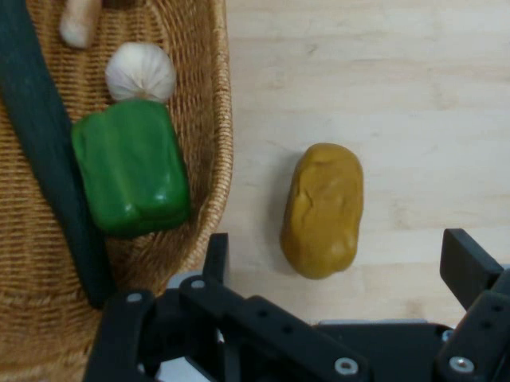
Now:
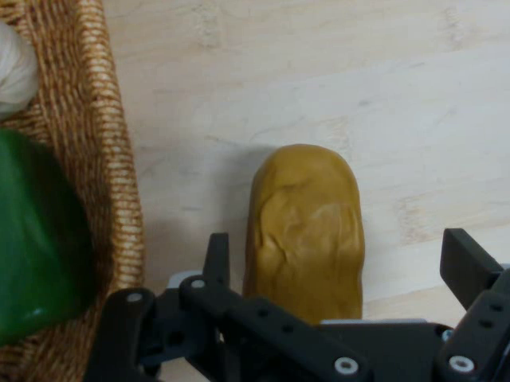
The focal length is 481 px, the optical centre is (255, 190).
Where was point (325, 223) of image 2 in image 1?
[339, 187]
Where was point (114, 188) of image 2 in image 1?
[221, 137]
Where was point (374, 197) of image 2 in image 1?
[375, 196]
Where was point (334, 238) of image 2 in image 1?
[344, 197]
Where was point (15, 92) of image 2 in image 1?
[162, 91]
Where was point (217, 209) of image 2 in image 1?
[268, 187]
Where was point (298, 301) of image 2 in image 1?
[317, 230]
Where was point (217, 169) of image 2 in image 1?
[272, 162]
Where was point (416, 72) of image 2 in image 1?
[412, 120]
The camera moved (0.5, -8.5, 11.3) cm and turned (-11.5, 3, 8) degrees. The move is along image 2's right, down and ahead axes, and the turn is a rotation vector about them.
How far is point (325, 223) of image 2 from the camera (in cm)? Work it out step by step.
In image 1: (339, 187)
Lens distortion: small
With the camera's turn undone = (339, 187) rotated by (11.5, -3, -8) degrees = (307, 79)
Parallax in y = 79 - 223 = -144 px
Pixels from centre = 79 - 190 = -111 px
Depth = (focal length * move down - pixels from centre * move ahead) / parallax = (481 * (-8.5) - (-111) * 11.3) / (-144) = (-4088.5 - (-1254.3)) / (-144) = -2834.2 / (-144) = 19.7 cm
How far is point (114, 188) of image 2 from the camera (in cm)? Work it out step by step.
In image 1: (221, 137)
Lens distortion: small
With the camera's turn undone = (221, 137) rotated by (11.5, -3, -8) degrees = (179, 43)
Parallax in y = 43 - 188 = -145 px
Pixels from centre = 43 - 190 = -147 px
Depth = (focal length * move down - pixels from centre * move ahead) / parallax = (481 * (-8.5) - (-147) * 11.3) / (-145) = (-4088.5 - (-1661.1)) / (-145) = -2427.4 / (-145) = 16.7 cm
